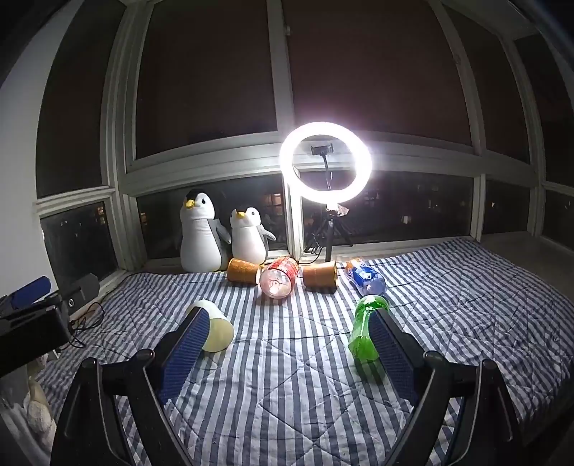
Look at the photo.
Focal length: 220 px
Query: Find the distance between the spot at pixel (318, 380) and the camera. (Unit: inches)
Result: Around 11.7 inches
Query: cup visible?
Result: Yes
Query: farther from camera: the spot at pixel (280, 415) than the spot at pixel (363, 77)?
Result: No
